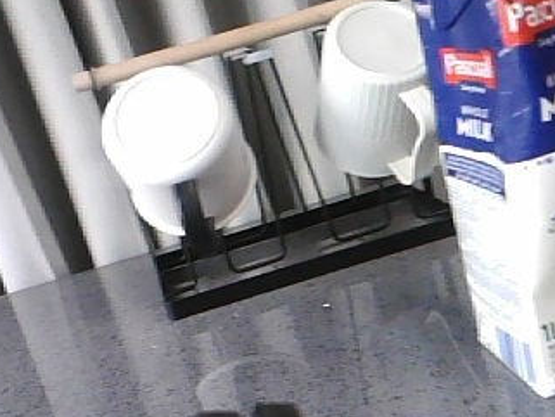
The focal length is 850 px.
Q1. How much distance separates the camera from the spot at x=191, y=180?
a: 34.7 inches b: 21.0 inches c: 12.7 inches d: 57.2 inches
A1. b: 21.0 inches

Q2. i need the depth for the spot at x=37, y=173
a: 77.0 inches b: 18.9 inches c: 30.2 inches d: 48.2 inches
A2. c: 30.2 inches

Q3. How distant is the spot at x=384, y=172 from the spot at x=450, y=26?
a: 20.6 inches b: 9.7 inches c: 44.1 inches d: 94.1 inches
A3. b: 9.7 inches

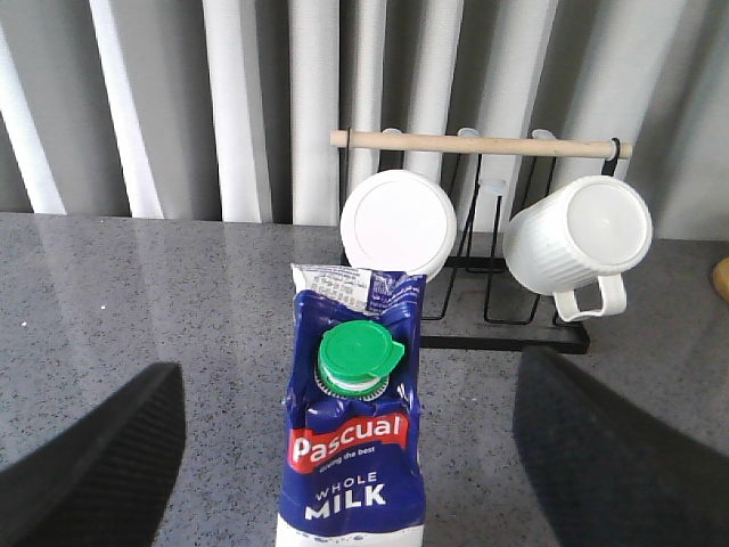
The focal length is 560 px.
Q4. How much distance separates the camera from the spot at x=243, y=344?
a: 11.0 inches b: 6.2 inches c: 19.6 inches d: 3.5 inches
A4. c: 19.6 inches

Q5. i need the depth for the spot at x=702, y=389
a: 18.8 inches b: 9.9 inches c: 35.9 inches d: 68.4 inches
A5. a: 18.8 inches

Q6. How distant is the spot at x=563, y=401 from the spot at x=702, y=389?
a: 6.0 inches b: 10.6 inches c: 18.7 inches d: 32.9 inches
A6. c: 18.7 inches

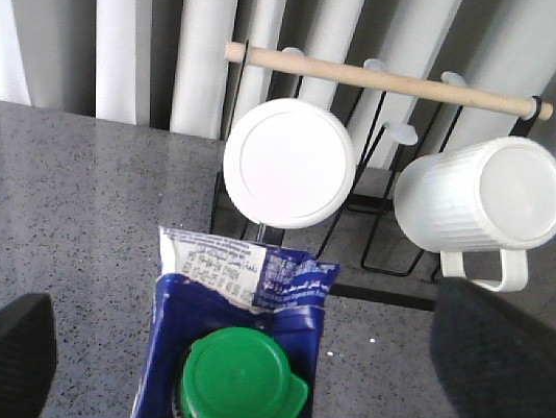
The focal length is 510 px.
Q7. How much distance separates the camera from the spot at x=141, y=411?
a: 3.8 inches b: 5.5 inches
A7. b: 5.5 inches

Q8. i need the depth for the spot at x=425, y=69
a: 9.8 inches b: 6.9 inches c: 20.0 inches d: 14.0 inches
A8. c: 20.0 inches

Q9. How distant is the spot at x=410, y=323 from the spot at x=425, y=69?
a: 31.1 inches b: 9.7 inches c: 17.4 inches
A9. b: 9.7 inches

